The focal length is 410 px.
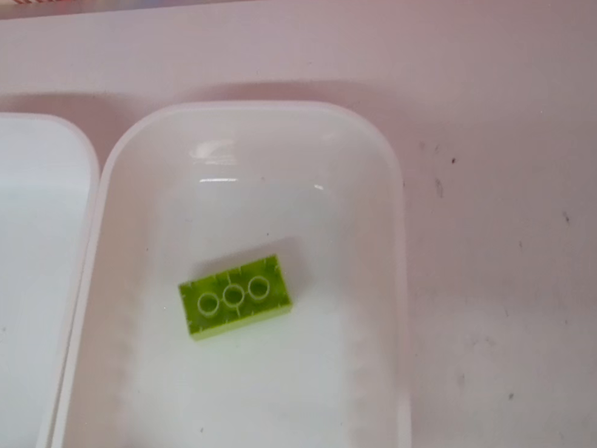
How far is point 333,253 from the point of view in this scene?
0.28 metres

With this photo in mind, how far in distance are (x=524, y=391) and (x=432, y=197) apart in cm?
11.9

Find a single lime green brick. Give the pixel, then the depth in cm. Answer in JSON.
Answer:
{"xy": [233, 296], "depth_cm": 24.5}

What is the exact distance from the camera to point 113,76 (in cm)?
32.8

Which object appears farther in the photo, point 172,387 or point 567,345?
point 567,345

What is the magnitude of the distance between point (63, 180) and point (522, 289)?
1.012 ft

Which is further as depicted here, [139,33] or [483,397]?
[139,33]

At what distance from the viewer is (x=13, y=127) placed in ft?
0.77

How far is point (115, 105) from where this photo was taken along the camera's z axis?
316 millimetres

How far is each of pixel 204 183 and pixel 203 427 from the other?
0.15 m

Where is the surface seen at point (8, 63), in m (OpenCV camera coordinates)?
(-0.258, -0.136, 0.330)

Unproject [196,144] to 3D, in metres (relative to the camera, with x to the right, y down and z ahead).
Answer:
(-0.067, -0.048, 0.260)

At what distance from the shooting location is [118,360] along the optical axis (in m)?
0.22

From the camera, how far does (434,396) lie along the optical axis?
0.836 ft

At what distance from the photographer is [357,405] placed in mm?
243

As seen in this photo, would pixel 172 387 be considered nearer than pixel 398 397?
No

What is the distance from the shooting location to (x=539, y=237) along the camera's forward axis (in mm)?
296

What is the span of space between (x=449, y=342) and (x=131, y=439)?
0.655ft
